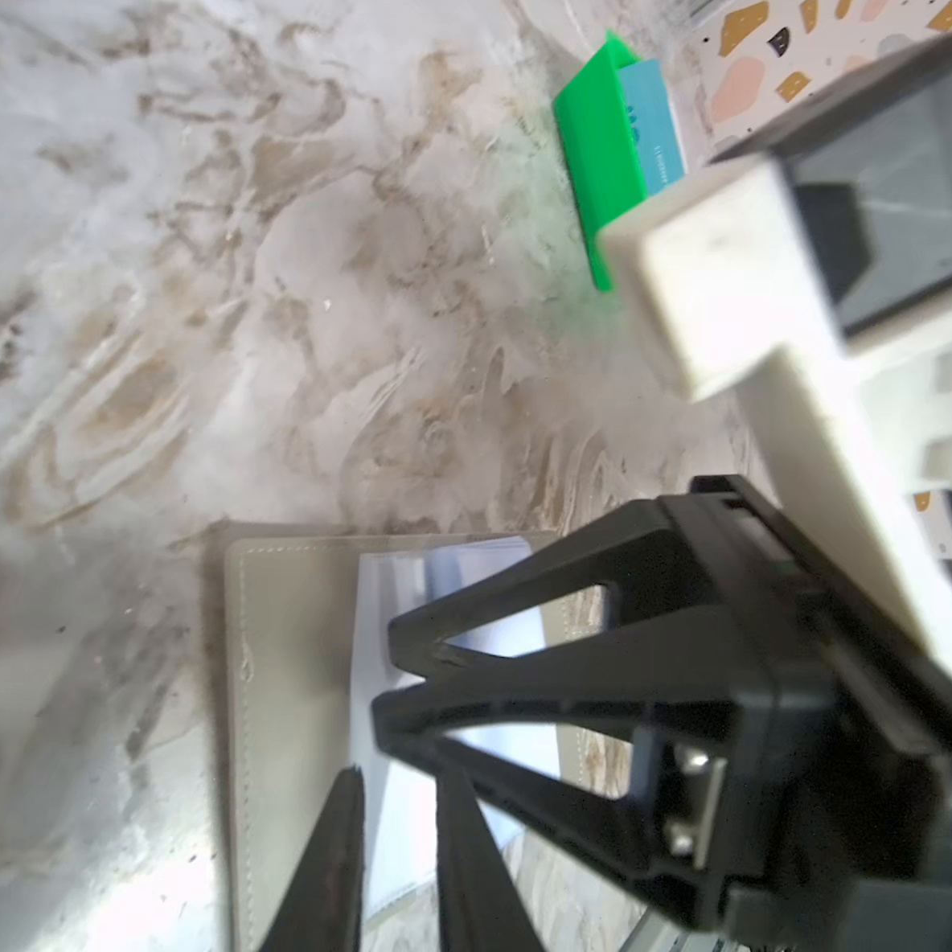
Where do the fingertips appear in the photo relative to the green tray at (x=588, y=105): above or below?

below

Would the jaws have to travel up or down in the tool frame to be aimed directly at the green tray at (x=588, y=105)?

up

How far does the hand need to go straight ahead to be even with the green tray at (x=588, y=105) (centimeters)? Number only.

30.5

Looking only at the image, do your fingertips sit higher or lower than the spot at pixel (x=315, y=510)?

lower

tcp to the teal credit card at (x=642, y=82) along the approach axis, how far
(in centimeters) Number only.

31.5

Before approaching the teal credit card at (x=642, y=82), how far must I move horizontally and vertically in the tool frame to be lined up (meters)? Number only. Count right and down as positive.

[0.144, -0.146]

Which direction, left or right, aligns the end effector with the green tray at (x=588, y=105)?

right

